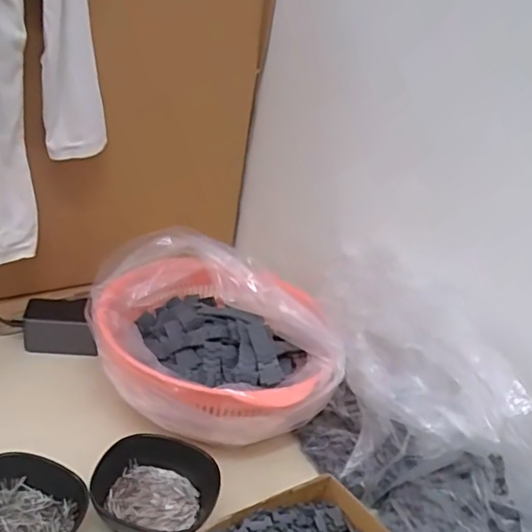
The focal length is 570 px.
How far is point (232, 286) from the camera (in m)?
0.57
